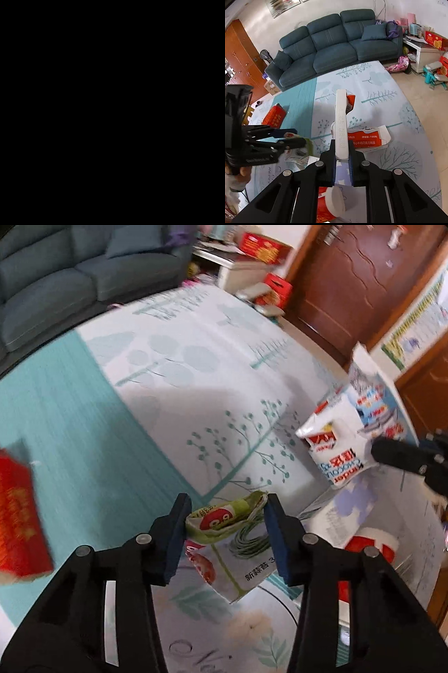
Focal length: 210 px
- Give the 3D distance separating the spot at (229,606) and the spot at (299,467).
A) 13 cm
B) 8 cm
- A
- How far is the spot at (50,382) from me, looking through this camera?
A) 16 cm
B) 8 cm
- A
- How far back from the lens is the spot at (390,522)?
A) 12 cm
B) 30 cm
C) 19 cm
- C
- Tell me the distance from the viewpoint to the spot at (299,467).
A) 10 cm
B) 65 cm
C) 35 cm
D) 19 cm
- D
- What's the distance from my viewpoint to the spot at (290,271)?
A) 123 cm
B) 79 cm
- A
